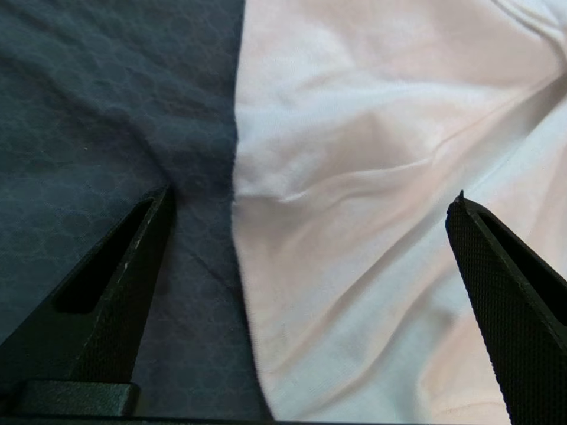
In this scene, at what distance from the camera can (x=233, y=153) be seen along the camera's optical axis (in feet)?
0.413

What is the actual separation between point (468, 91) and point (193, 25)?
10.9 centimetres

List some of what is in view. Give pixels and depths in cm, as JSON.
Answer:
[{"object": "dark sheet", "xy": [50, 148], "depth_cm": 10.7}, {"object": "white cloth", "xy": [352, 176], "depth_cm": 13.3}]

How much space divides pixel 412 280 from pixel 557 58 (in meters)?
0.117

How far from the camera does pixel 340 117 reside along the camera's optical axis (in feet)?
0.426

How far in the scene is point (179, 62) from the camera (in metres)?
0.121

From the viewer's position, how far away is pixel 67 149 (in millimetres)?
108

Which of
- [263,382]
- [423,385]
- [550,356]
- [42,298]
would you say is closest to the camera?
[550,356]

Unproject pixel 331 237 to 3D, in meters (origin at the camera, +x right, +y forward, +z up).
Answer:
(0.017, 0.138, -0.009)

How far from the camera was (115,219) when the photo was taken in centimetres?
11.1

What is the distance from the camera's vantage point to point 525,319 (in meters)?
0.078

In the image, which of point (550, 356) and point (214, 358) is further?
point (214, 358)

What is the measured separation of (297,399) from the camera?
0.129 metres

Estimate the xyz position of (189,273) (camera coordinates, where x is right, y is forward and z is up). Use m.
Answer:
(-0.029, 0.120, -0.019)

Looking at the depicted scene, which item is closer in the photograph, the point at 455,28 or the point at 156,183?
the point at 156,183

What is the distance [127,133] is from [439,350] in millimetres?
139

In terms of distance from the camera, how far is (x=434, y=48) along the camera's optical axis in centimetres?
15.7

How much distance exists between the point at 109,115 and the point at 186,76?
27 mm
